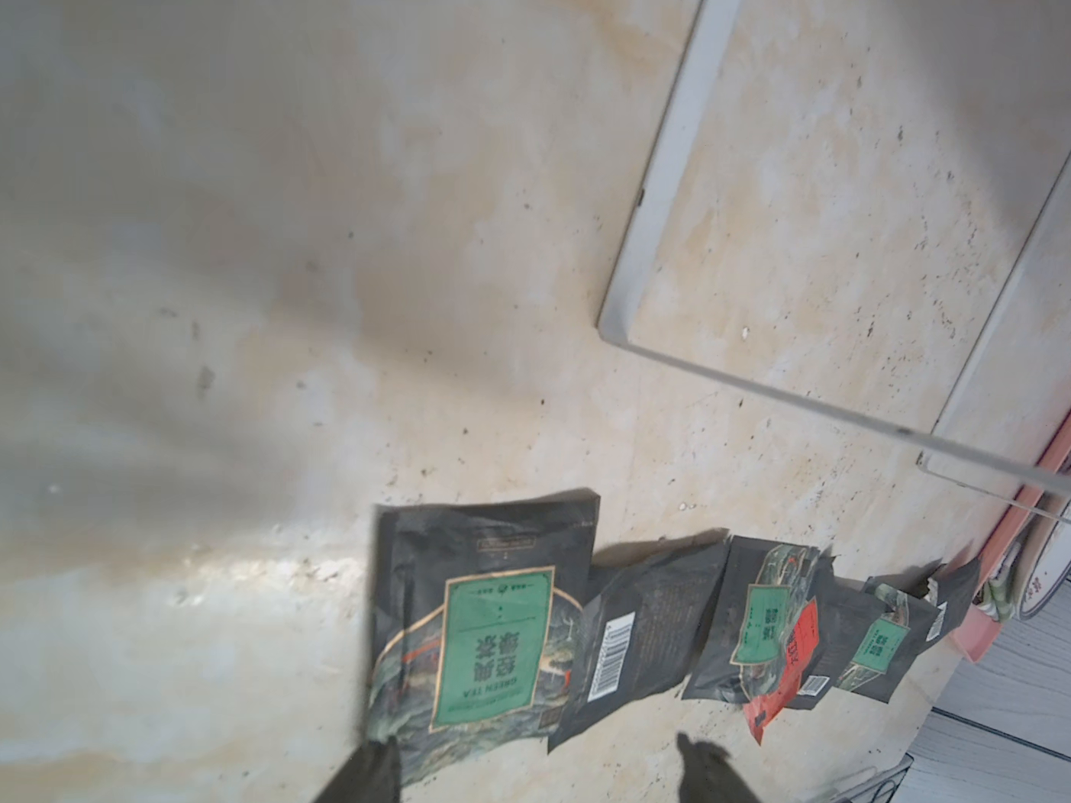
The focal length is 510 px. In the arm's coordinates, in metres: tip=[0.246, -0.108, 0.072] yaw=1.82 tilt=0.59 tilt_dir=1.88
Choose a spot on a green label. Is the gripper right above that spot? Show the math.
Green label: pixel (495, 624)
Spot straight below the gripper: (401, 582)
Offset right in the image ≈ 0.028 m
Offset up in the image ≈ -0.025 m
Image right, in the arm's axes = (cos(yaw), sin(yaw)) = (cos(1.82), sin(1.82)) = (-0.247, 0.969)
Image up, in the arm's axes = (-sin(yaw), cos(yaw)) = (-0.969, -0.247)
Move = offset right * image right + offset up * image up = 0.028 * (-0.247, 0.969) + (-0.025) * (-0.969, -0.247) = (0.017, 0.033) m
Target = tip + move = (0.246, -0.108) + (0.017, 0.033) = (0.263, -0.075) m
Length of the move = sqrt(0.017^2 + 0.033^2) = 0.037 m
Lined up (within 0.02 m)? 0.037 >= 0.02, so no
